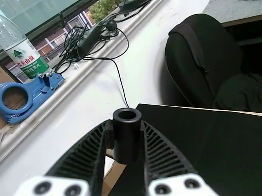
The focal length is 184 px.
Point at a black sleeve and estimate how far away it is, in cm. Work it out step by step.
Pixel: (127, 141)
Opposite edges: (127, 107), (127, 163)
Size in the image = 163 - 107 = 56 px
Real size: about 4.1 cm
Distance = focal length * real size / size in the image = 184 * 4.1 / 56 = 13.5 cm
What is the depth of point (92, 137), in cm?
11.0
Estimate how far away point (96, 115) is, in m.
0.608
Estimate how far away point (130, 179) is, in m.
0.503
